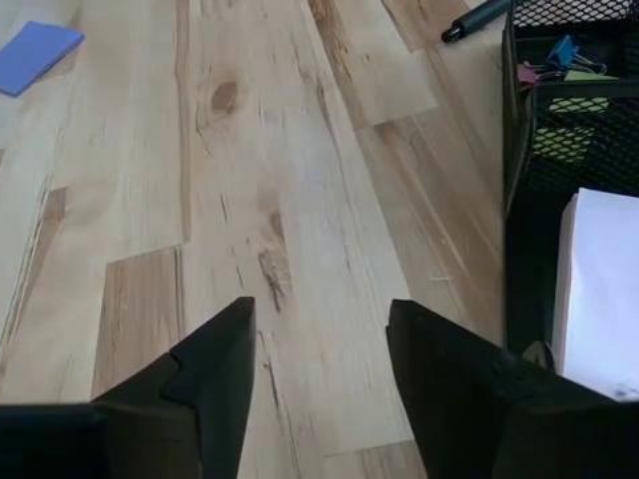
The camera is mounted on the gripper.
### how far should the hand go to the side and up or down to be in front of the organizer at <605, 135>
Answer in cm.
To point right at the organizer at <605, 135>, I need to shift 9.1 centimeters right and 3.9 centimeters up.

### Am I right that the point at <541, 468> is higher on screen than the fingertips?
No.

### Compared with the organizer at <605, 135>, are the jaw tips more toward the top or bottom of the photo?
The jaw tips are nearer the bottom of the photo than the organizer at <605, 135>.

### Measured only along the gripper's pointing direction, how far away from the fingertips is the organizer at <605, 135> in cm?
In the gripper's forward direction, the gap from the tips to the organizer at <605, 135> measures 4.5 centimeters.

